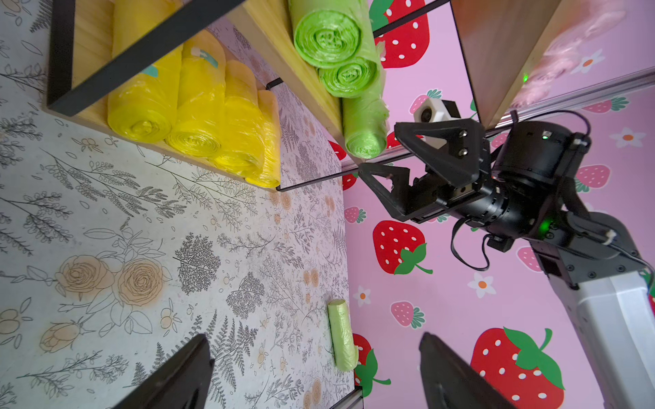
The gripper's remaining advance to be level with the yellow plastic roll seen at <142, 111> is 12.9 centimetres.
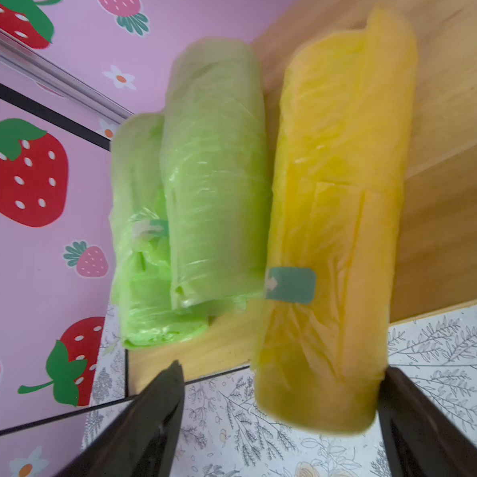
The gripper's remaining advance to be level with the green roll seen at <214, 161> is 6.7 centimetres.
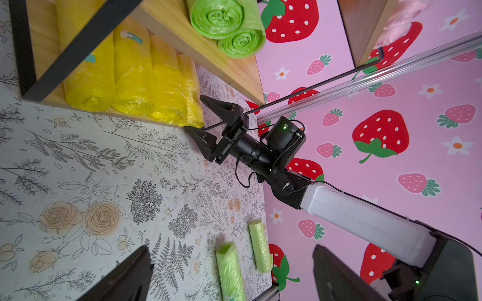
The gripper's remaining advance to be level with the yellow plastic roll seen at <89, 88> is 13.0 centimetres.
